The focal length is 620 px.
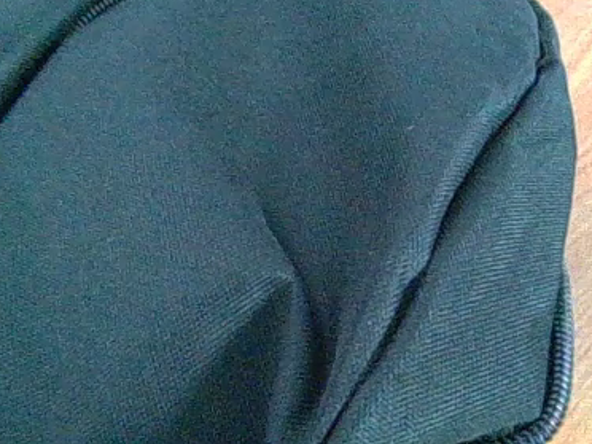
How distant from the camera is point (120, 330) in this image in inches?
7.73

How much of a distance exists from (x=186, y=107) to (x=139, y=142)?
2.3 cm

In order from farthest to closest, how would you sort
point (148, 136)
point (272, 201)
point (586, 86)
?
point (586, 86), point (148, 136), point (272, 201)

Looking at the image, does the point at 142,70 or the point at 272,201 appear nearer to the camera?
the point at 272,201

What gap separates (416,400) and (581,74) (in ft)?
0.93

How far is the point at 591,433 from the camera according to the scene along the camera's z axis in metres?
0.26

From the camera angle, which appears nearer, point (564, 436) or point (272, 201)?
point (272, 201)

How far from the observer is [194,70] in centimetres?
25.0

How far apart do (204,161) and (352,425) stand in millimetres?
153

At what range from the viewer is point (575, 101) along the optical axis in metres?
0.32

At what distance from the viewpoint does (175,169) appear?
22.6 cm

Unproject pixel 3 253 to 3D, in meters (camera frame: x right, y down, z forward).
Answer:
(-0.104, 0.011, 0.219)

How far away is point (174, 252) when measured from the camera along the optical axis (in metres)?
0.21

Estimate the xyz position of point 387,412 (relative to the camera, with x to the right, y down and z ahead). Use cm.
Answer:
(1.4, 2.8, 9.0)

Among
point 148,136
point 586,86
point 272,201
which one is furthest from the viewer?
point 586,86

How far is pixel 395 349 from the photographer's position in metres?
0.10

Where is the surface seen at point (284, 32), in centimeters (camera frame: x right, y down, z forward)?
(-0.5, -7.1, 24.1)

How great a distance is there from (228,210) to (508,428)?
126mm

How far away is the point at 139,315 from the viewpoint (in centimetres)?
19.7

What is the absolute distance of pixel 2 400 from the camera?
19.3cm

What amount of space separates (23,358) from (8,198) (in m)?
0.07

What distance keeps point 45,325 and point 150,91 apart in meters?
0.10
